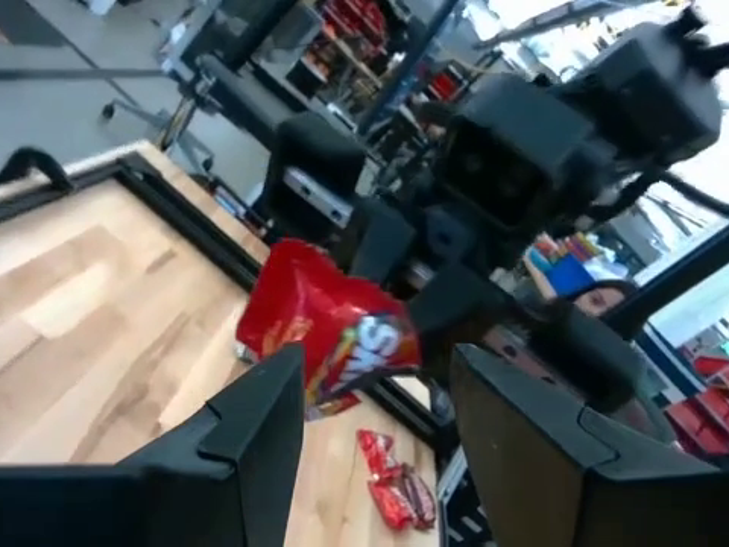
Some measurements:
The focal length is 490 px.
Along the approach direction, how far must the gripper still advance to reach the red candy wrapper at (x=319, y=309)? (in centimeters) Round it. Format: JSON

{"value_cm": 4}

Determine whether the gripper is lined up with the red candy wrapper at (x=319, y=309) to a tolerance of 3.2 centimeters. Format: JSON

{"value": true}

